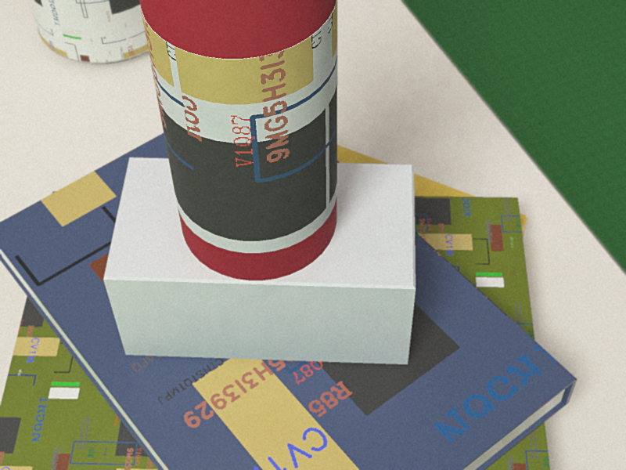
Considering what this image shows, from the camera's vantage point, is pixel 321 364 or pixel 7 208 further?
pixel 7 208

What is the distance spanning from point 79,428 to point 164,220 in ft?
0.285

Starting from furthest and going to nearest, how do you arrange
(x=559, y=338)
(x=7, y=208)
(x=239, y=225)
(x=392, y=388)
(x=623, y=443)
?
(x=7, y=208) > (x=559, y=338) > (x=623, y=443) > (x=392, y=388) > (x=239, y=225)

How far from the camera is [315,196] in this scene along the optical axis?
31.8 centimetres

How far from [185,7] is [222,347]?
15.1cm

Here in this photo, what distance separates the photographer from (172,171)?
31.9 cm

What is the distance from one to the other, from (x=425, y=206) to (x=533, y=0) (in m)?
1.349

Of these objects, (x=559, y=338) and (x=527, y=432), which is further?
(x=559, y=338)

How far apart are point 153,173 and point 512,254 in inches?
6.01

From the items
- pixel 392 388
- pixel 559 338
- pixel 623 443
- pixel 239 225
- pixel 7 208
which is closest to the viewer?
pixel 239 225

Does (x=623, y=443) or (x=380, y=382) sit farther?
(x=623, y=443)

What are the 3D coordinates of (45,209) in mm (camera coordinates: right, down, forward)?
(-108, -10, 421)

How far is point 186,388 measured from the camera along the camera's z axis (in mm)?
369

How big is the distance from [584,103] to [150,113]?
3.791 ft

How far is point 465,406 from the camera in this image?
1.189 feet

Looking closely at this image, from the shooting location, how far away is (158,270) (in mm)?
341

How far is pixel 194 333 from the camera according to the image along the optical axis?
36.3cm

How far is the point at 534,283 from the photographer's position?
44.7 cm

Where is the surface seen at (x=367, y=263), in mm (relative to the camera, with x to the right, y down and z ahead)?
(18, 9, 342)

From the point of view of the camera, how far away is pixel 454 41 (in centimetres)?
164.3

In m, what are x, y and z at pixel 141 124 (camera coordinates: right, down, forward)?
(-0.084, -0.054, 0.509)

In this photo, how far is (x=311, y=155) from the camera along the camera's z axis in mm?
302

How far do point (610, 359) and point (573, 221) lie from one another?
0.236 ft
